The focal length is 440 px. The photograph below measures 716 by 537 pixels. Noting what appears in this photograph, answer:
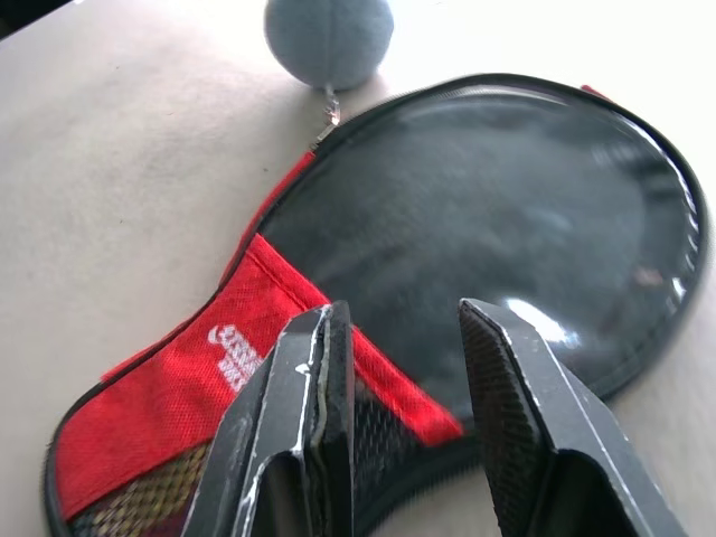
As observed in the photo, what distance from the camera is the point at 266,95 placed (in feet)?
0.924

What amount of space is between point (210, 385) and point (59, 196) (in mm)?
217

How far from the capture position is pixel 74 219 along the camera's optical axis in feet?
0.892

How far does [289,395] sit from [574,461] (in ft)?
0.128

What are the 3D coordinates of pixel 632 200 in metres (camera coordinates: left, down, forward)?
(-0.101, -0.024, 0.157)

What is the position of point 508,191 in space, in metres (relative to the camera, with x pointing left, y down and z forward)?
(-0.062, -0.031, 0.175)

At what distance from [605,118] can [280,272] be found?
0.480 ft

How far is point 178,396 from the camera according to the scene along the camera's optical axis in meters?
0.156

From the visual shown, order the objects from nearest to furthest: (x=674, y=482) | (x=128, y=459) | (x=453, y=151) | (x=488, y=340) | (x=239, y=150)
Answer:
(x=488, y=340) < (x=674, y=482) < (x=128, y=459) < (x=453, y=151) < (x=239, y=150)

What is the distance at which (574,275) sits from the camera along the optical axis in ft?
0.487

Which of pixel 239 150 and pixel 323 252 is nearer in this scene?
pixel 323 252

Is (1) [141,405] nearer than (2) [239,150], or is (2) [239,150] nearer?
(1) [141,405]

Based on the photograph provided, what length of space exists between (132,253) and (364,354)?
0.536ft

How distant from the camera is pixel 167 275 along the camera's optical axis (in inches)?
8.67

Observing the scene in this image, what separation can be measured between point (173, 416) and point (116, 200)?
0.561ft

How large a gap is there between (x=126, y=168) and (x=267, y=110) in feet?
0.330

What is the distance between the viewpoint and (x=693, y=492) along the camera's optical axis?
0.379 ft

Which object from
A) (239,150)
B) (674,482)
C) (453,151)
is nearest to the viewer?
(674,482)

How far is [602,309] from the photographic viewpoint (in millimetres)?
140

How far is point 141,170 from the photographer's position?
0.919 ft

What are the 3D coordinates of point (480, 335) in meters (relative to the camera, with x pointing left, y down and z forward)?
(-0.024, 0.012, 0.081)

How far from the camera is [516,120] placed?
0.195 m

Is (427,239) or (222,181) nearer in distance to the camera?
(427,239)
